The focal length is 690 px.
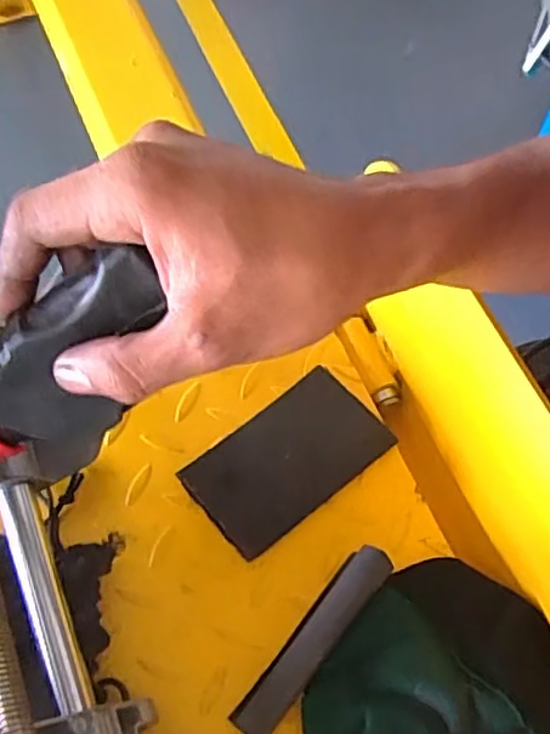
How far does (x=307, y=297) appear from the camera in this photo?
0.259 metres

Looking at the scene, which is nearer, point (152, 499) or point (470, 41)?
point (152, 499)

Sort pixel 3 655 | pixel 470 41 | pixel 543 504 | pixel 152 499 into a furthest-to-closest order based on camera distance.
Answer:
pixel 470 41
pixel 152 499
pixel 543 504
pixel 3 655

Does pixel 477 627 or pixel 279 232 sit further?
pixel 477 627

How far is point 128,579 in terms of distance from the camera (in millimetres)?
376

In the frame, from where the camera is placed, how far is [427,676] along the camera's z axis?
0.337 metres

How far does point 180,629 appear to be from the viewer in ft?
1.179

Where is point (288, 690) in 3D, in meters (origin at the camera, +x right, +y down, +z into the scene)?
(0.007, 0.164, 0.330)

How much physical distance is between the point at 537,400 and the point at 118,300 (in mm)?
216

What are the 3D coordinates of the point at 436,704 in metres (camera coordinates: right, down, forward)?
(0.082, 0.171, 0.329)

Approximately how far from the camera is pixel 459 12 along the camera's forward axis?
1.978 meters

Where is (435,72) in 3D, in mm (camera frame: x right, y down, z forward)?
(439, -785, 2016)

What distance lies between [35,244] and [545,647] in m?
0.321

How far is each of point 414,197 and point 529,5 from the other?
1.955 metres

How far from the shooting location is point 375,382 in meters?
0.447

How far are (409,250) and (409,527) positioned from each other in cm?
18.3

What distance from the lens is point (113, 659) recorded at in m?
0.349

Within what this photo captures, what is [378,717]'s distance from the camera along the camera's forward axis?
0.325 metres

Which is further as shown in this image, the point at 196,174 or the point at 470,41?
the point at 470,41

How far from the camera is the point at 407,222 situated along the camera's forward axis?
272 millimetres

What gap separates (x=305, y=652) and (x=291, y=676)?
14mm

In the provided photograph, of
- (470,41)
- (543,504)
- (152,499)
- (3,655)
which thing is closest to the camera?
(3,655)

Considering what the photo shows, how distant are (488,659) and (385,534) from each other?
0.283 feet
